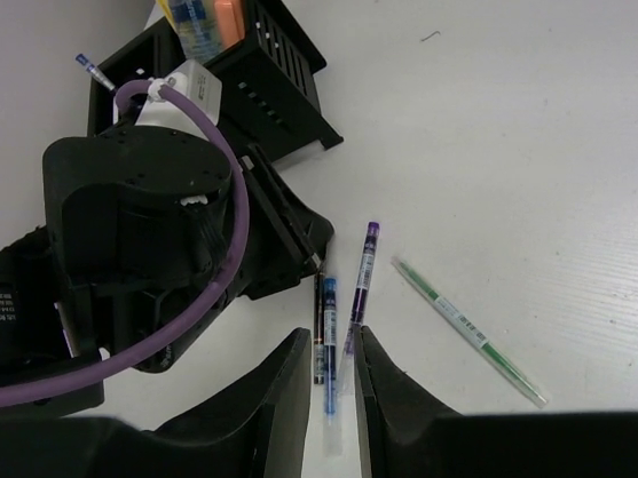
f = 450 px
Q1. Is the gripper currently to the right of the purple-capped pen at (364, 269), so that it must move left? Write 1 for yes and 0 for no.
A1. 0

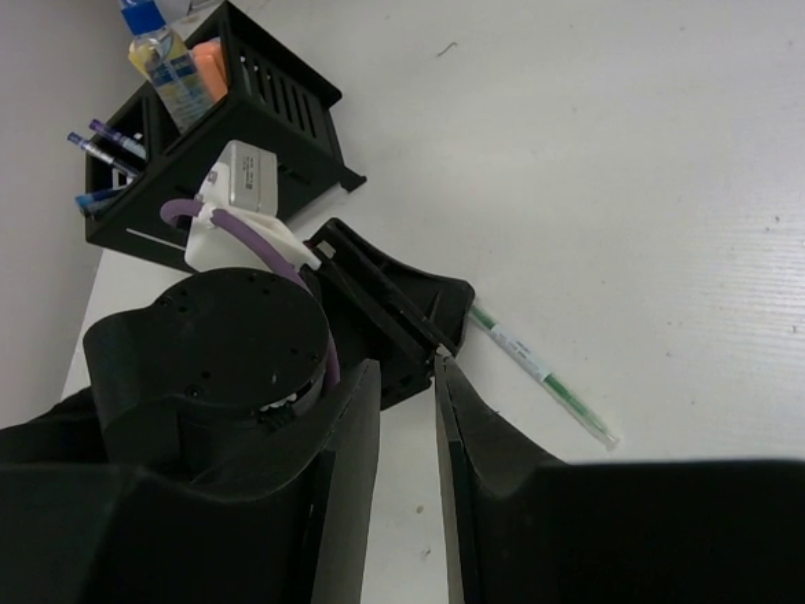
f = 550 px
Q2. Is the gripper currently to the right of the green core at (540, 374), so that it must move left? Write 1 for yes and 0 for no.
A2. 0

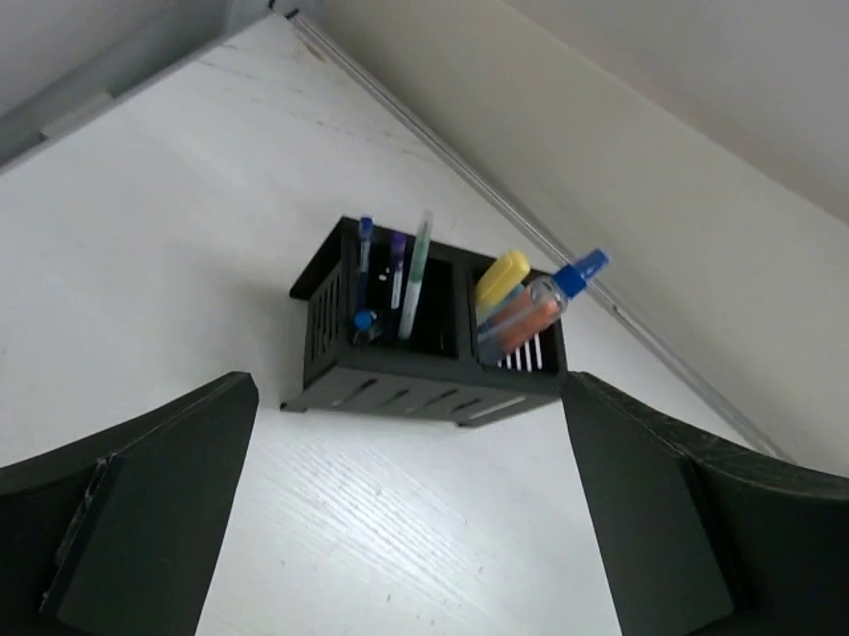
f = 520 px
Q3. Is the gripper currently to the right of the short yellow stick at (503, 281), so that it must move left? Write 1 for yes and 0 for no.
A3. 0

